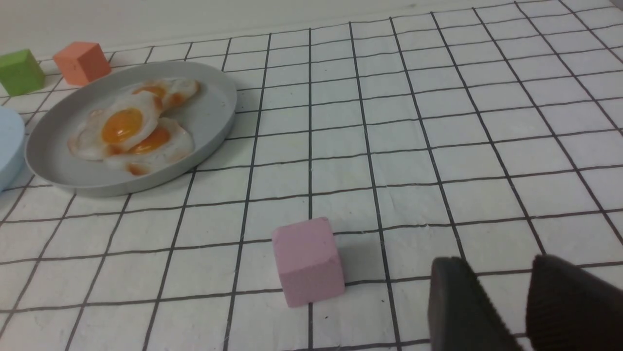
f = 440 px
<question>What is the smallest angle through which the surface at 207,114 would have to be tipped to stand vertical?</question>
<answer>89°</answer>
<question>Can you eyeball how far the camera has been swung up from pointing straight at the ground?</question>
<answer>47°</answer>
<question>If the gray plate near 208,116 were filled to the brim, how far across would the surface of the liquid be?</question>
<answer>0.178m</answer>
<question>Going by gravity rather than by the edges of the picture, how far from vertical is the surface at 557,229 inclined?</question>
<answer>90°</answer>
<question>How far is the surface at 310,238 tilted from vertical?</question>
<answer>89°</answer>
